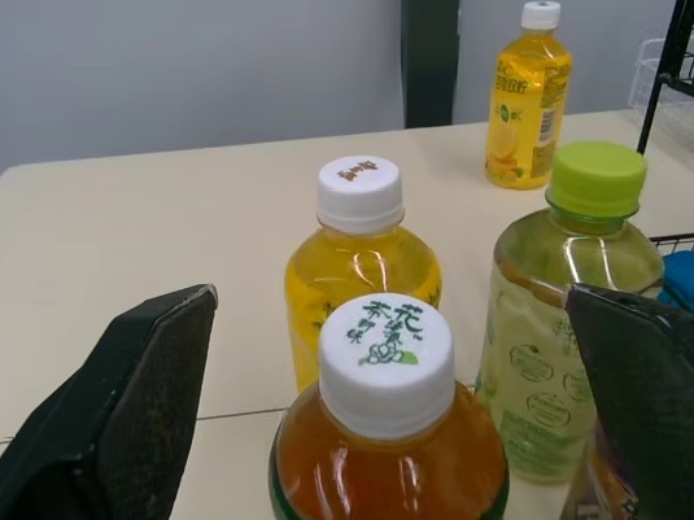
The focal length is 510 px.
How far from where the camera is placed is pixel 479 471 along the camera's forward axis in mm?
121

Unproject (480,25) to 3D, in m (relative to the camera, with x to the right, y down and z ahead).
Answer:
(0.188, -0.330, 0.706)

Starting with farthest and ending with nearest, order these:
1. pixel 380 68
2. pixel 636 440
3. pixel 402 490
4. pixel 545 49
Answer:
pixel 380 68, pixel 545 49, pixel 402 490, pixel 636 440

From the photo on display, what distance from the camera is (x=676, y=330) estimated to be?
0.235 ft

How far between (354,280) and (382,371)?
0.087 meters

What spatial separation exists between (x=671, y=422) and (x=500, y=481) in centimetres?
6.5

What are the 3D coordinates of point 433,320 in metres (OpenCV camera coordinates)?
(0.020, 0.014, 0.116)

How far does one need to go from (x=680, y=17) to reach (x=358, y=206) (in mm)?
183

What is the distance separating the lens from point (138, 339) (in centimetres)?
7.2

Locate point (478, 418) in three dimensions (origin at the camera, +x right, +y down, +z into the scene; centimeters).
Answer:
(3.3, 4.0, 13.0)

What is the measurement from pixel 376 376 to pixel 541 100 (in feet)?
1.294

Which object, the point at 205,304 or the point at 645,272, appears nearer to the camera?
the point at 205,304

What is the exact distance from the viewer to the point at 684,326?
0.072 meters

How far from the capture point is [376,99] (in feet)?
2.481

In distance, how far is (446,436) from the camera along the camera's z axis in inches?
4.71

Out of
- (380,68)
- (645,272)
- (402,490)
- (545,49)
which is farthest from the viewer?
(380,68)

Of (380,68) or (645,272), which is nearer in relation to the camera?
(645,272)

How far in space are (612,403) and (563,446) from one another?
6.07 inches

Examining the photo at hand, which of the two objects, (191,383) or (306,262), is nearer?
(191,383)

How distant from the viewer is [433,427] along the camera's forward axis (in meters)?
0.115

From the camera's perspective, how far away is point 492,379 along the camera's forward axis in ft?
0.758

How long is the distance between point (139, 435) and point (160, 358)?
11mm

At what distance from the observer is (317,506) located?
119mm
